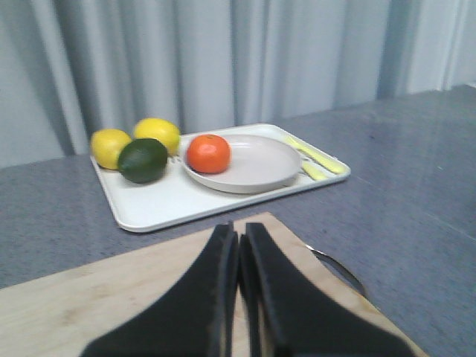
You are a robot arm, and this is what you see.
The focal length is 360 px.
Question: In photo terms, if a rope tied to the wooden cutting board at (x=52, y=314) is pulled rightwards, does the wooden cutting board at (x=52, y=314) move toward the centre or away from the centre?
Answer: toward the centre

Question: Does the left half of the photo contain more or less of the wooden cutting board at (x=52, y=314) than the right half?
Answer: more

